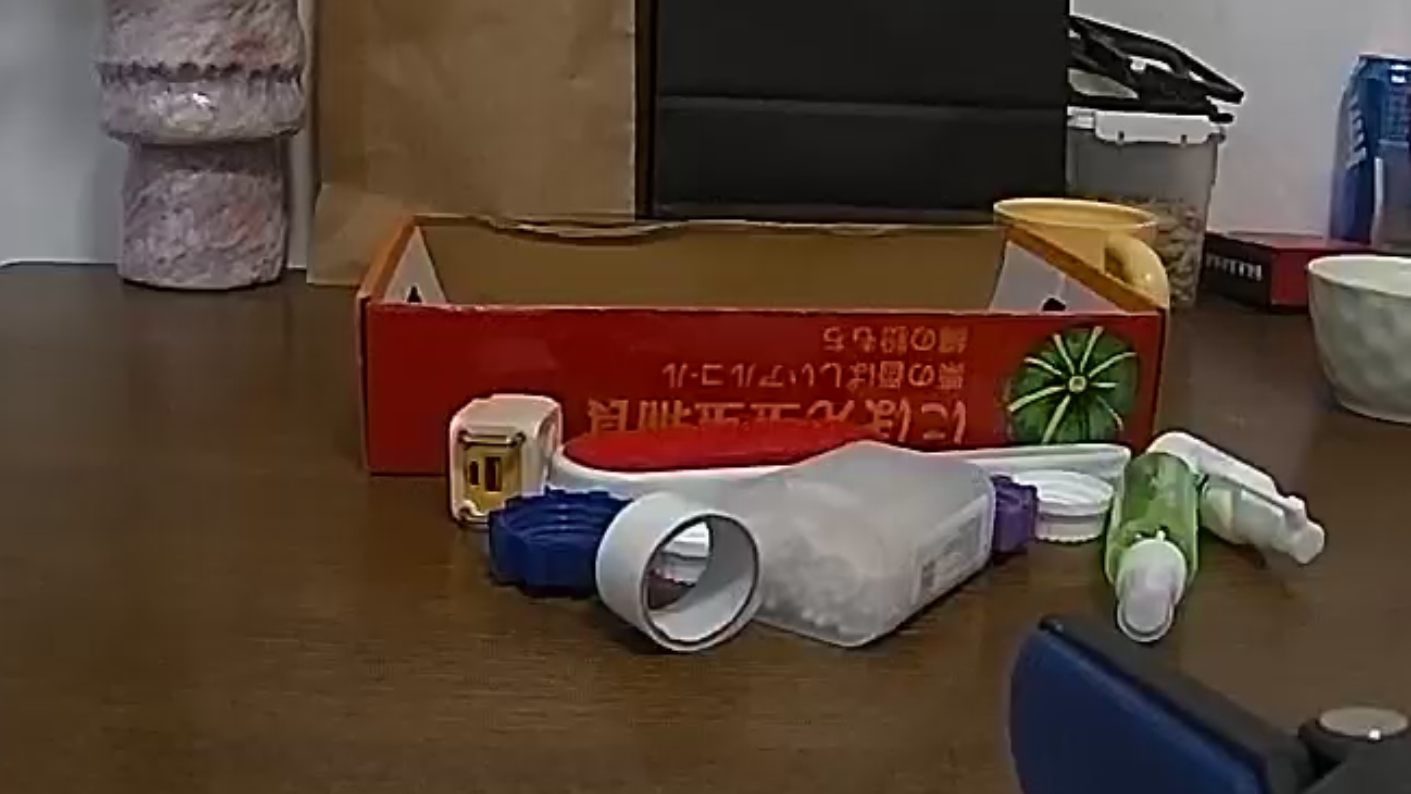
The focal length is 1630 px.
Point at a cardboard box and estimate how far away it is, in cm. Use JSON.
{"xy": [922, 333], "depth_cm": 63.9}
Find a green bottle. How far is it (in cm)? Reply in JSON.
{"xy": [1153, 520], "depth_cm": 51.8}
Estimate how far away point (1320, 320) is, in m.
0.745
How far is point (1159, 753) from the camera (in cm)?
11.2
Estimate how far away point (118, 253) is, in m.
1.042
